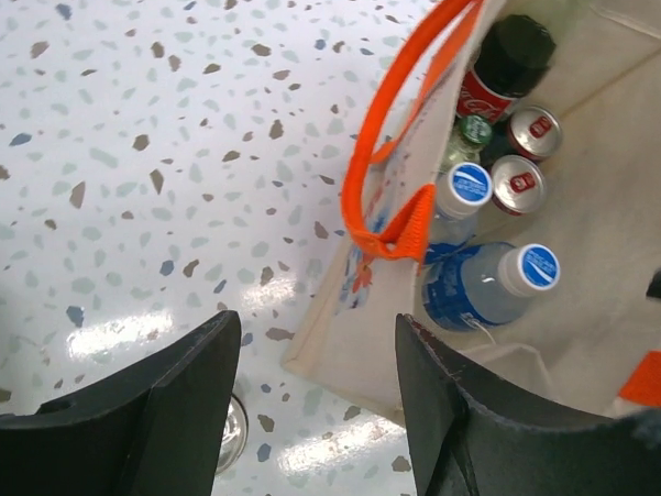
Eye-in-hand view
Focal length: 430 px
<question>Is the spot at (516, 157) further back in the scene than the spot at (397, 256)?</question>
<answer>yep</answer>
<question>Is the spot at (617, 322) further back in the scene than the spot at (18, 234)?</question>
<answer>nope</answer>
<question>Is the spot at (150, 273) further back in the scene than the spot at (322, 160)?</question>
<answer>nope</answer>
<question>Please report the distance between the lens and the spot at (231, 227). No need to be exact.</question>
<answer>The spot at (231, 227) sits about 44 cm away.</answer>
